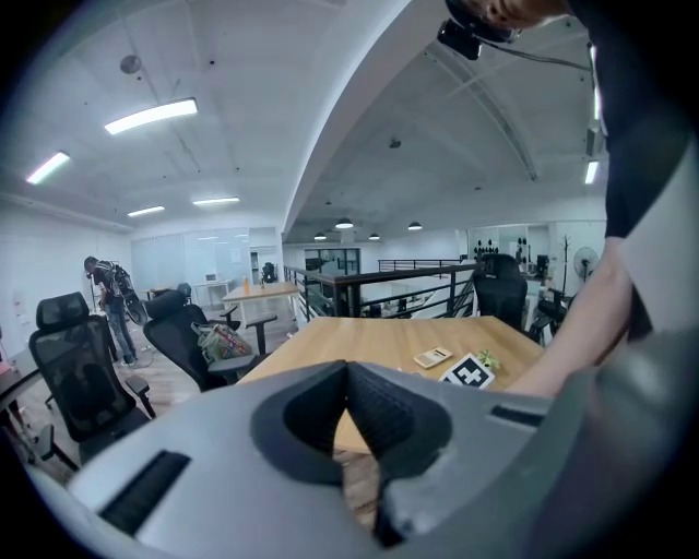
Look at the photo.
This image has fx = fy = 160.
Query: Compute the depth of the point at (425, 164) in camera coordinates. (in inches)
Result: About 134.6 inches.
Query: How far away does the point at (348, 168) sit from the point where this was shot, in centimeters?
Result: I'd say 368.1 centimeters.
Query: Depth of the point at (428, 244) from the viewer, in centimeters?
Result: Close to 595.7 centimeters.
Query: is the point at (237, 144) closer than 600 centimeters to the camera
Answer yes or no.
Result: yes
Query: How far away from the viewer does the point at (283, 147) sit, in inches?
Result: About 109.5 inches from the camera.
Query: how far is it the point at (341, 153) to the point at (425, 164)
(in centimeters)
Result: Close to 211.9 centimeters.
